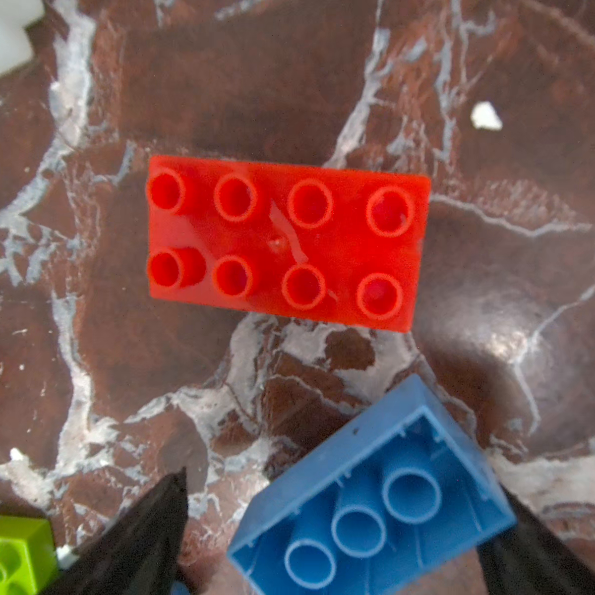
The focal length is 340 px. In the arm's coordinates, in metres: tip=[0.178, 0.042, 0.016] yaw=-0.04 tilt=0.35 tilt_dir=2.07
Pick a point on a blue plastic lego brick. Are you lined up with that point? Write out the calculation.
Blue plastic lego brick: at (375, 514)
Where the gripper would land: (320, 491)
Offset right in the image ≈ 0.016 m
Offset up in the image ≈ 0.005 m, ignoring height (the point only appears below the landing spot because of the viewpoint)
Image right, in the arm's axes = (cos(yaw), sin(yaw)) = (cos(-0.04), sin(-0.04)) = (0.999, -0.040)
Image up, in the arm's axes = (-sin(yaw), cos(yaw)) = (0.040, 0.999)
Move = offset right × image right + offset up × image up = 0.016 × (0.999, -0.040) + 0.005 × (0.040, 0.999) = (0.016, 0.004) m
Target = tip + move = (0.178, 0.042) + (0.016, 0.004) = (0.194, 0.046) m
Distance to move = √(0.016² + 0.004²) = 0.016 m
Lined up (within 0.02 m)? 0.016 < 0.02, so yes
